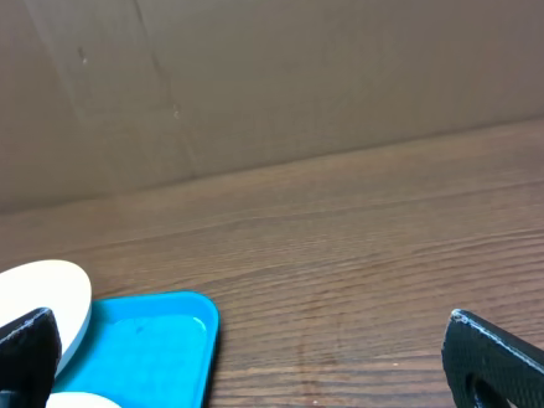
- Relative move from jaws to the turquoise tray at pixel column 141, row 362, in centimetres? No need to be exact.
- Move 9 cm to the left, 20 cm down and 17 cm forward.
